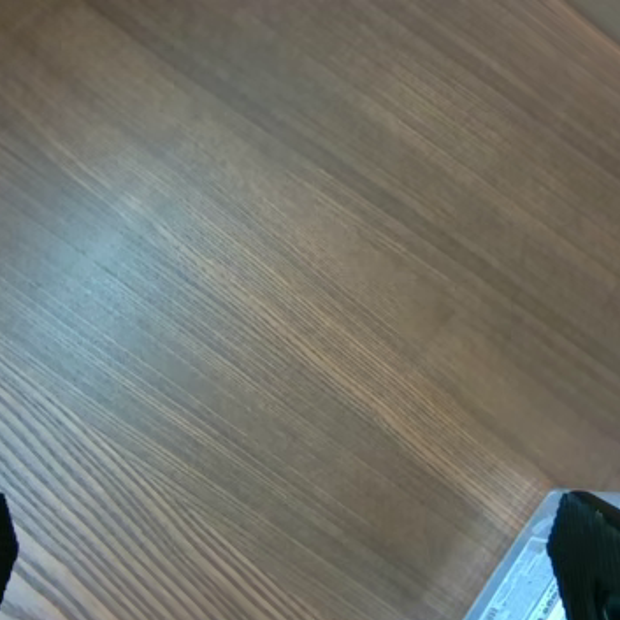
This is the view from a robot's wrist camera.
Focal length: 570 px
| gripper tip distance to the container at (x=519, y=606) | 36.0 centimetres |
